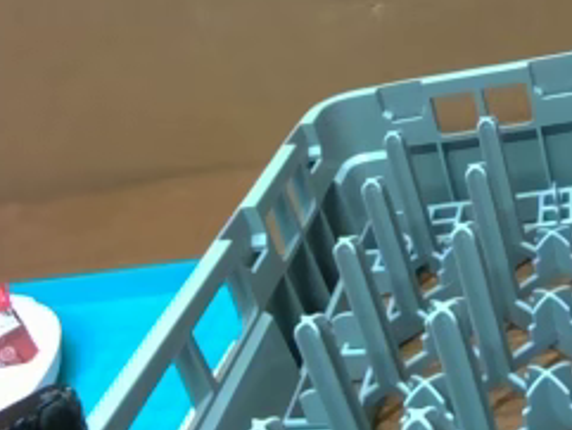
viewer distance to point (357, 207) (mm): 488
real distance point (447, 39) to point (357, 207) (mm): 185
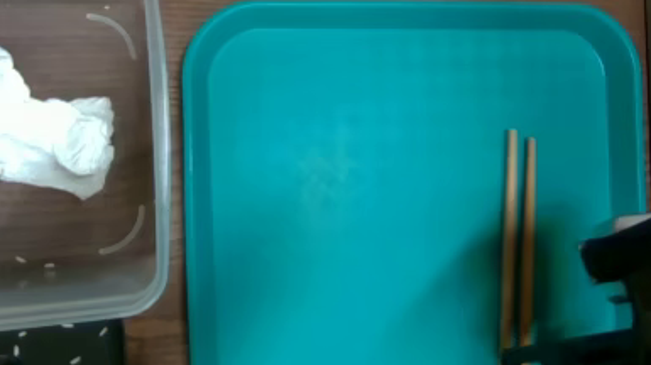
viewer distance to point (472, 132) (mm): 372
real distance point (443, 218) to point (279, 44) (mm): 155
